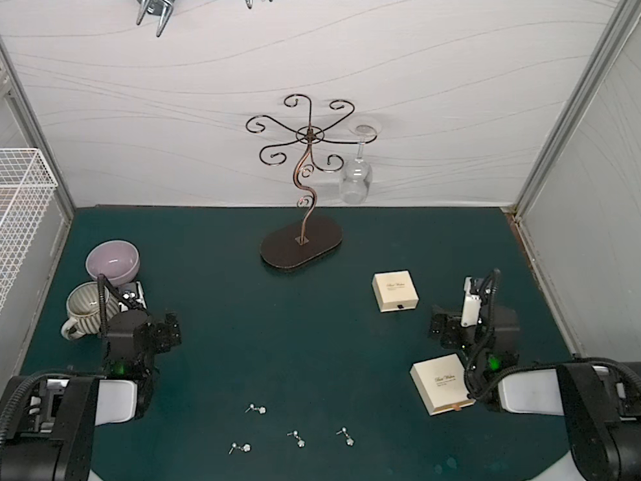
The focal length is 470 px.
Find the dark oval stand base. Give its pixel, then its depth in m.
(290, 245), 1.143 m
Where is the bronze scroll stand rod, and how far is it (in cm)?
(313, 203), 107.6 cm
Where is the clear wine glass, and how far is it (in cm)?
(358, 175), 98.3 cm
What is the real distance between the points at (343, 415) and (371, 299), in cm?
28.9
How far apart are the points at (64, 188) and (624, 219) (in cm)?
121.8
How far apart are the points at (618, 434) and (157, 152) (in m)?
0.990
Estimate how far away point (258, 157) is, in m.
0.877
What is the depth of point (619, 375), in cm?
54.1
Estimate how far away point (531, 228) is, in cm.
127.0
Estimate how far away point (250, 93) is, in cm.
100.6
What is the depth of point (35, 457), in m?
0.454
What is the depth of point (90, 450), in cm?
50.6
